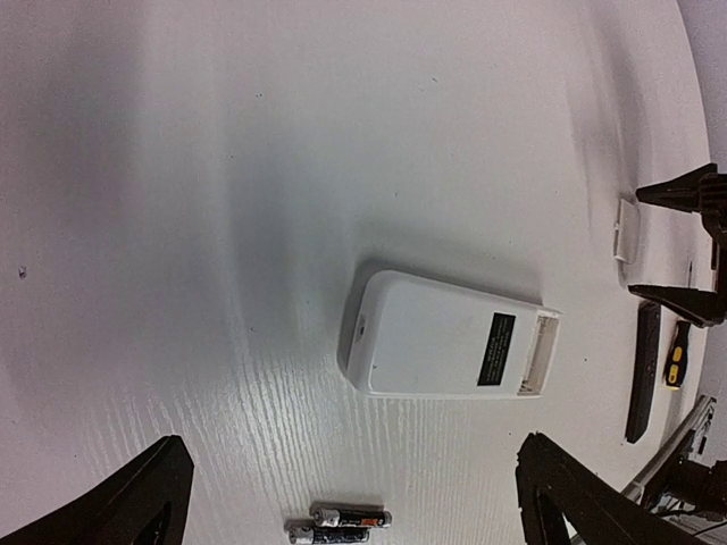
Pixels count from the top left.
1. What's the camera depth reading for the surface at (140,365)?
The surface at (140,365) sits about 130 millimetres away.
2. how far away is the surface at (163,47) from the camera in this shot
About 124 millimetres.
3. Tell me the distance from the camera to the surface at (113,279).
125 millimetres from the camera.
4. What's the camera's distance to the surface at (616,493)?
It's roughly 58 millimetres from the lens.
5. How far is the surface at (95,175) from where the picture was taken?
It's 119 millimetres away.
